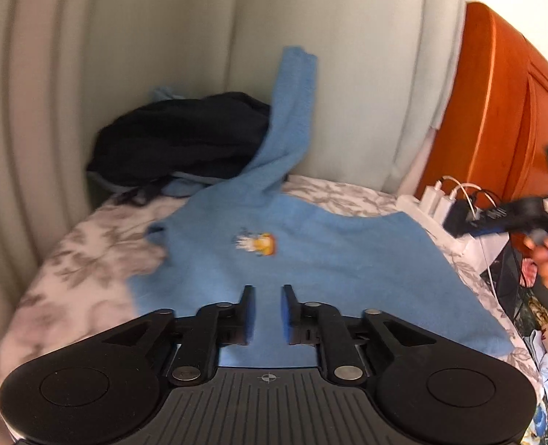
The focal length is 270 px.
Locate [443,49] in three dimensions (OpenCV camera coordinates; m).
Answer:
(0.346, -0.354, 0.393)

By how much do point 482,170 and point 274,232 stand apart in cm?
45.2

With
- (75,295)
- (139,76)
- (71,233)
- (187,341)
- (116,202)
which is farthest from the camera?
(139,76)

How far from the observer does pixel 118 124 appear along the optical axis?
0.404 meters

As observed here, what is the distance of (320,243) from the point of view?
35.7 centimetres

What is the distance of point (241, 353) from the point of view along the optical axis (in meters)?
0.192

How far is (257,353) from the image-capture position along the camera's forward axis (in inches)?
7.65

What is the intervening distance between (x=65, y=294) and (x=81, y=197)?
157 millimetres

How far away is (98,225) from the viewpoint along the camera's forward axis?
1.055ft

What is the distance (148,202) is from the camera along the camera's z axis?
1.305ft

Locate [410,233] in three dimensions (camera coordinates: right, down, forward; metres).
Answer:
(0.233, 0.017, 0.424)

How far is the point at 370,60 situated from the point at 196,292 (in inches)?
19.97

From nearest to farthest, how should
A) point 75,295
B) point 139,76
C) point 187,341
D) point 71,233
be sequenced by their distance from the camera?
point 187,341 → point 75,295 → point 71,233 → point 139,76

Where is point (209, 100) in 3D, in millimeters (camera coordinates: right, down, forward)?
(-102, -194, 397)

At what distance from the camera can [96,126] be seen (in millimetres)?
401

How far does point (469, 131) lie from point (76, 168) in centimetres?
68.9

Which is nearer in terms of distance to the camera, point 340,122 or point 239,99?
point 239,99

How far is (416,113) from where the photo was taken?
0.485 meters

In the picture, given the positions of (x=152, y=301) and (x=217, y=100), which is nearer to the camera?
(x=152, y=301)

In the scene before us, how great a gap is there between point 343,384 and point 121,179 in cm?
42.4

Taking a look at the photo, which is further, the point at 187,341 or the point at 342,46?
the point at 342,46

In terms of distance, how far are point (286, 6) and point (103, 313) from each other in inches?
22.30

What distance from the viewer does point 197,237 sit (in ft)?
1.003
